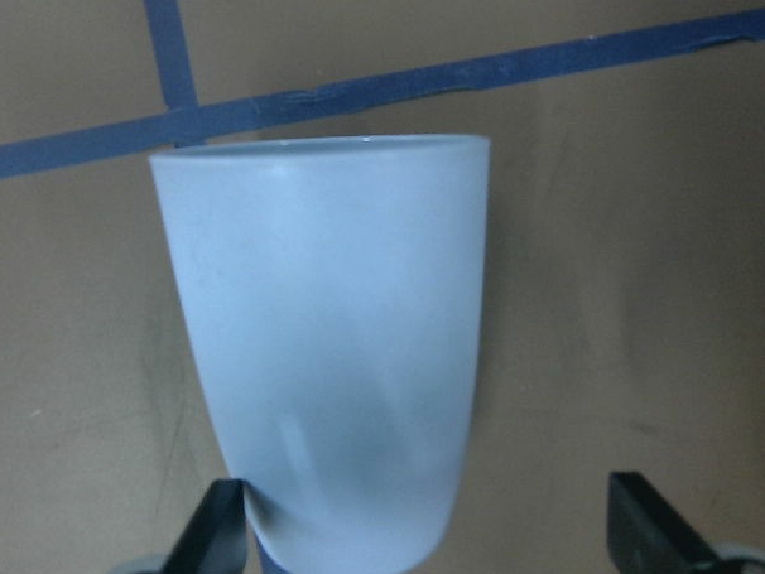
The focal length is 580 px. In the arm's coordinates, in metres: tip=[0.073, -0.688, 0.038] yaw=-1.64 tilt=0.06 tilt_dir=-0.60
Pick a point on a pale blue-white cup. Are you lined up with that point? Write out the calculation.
Pale blue-white cup: pixel (327, 255)
Spot straight below the gripper: (423, 490)
Error right in the picture: about -0.023 m
Error up in the picture: about 0.066 m
Picture right, in the arm's axes = (cos(yaw), sin(yaw)) = (cos(-1.64), sin(-1.64)) = (-0.069, -0.998)
Picture up, in the arm's axes = (-sin(yaw), cos(yaw)) = (0.998, -0.069)
Move = error right * picture right + error up * picture up = -0.023 * (-0.069, -0.998) + 0.066 * (0.998, -0.069) = (0.067, 0.018) m
New position = tip + move = (0.073, -0.688) + (0.067, 0.018) = (0.140, -0.670) m
Distance to move = sqrt(0.067^2 + 0.018^2) = 0.069 m
Lined up (within 0.02 m)? 0.069 >= 0.02, so no
